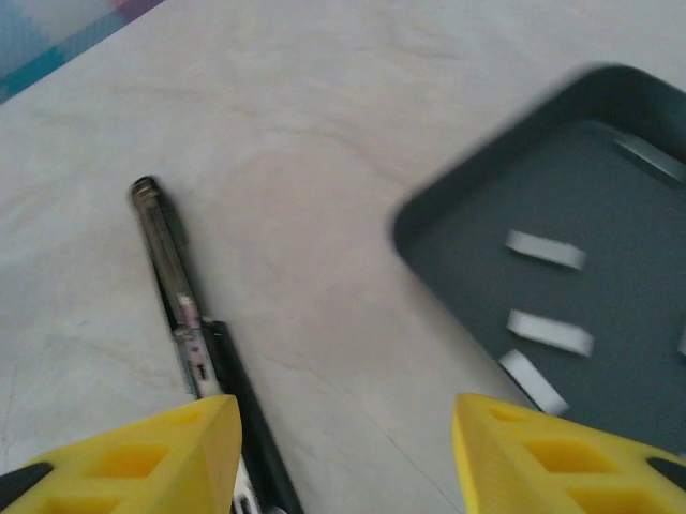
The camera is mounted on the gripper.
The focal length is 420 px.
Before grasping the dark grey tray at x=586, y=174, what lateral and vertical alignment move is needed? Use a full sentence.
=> The gripper is lined up with the dark grey tray once it moves 158 millimetres to the right and 2 millimetres up.
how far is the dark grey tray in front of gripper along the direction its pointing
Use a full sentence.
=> For the fingertips to be even with the dark grey tray, the arm must advance 199 millimetres.
